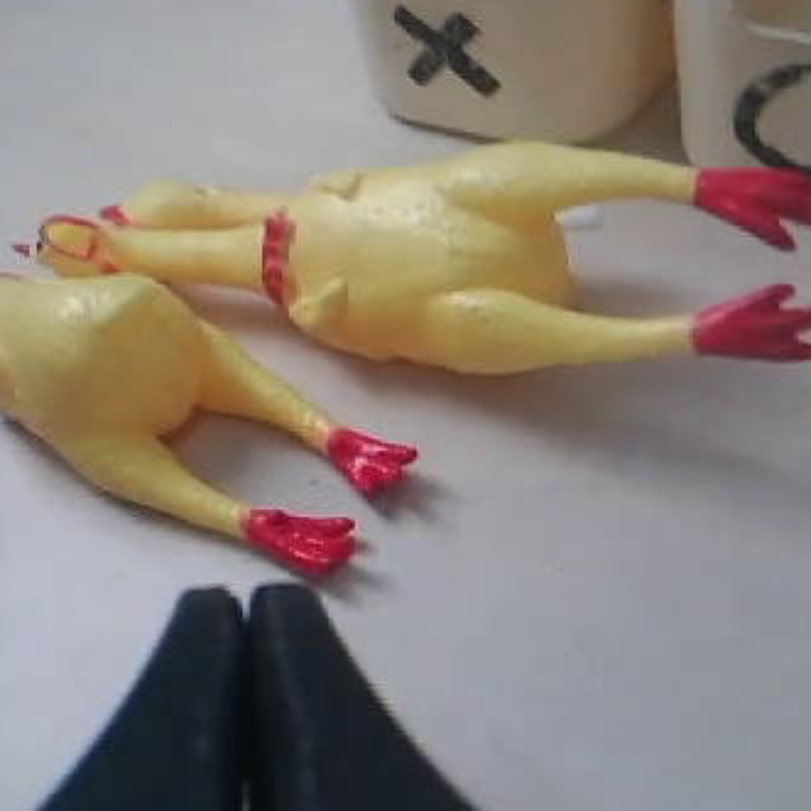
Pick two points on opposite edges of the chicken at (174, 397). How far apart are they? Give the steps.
Physical size ≈ 8.4 cm
Edge pixels: (112, 493), (218, 331)
Apparent size = √((218 − 112)² + (493 − 331)²) = 194 px
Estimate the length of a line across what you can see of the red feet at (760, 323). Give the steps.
Physical size ≈ 2.3 cm
Edge pixels: (760, 290), (760, 358)
Apparent size = 358 − 290 = 68 px
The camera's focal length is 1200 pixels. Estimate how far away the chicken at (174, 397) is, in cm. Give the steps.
Distance = focal length × physical size ÷ apparent size = 1200 × 8.4 ÷ 194 = 52.0 cm
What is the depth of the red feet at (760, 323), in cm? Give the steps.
Distance = focal length × physical size ÷ apparent size = 1200 × 2.3 ÷ 68 = 40.6 cm
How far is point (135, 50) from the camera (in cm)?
81.3
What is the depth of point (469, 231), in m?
0.470
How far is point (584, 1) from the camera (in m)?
0.552
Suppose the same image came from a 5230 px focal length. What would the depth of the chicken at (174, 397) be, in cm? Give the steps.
Distance = focal length × physical size ÷ apparent size = 5230 × 8.4 ÷ 194 = 226.5 cm
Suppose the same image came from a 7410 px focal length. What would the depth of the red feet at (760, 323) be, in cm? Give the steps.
Distance = focal length × physical size ÷ apparent size = 7410 × 2.3 ÷ 68 = 250.6 cm
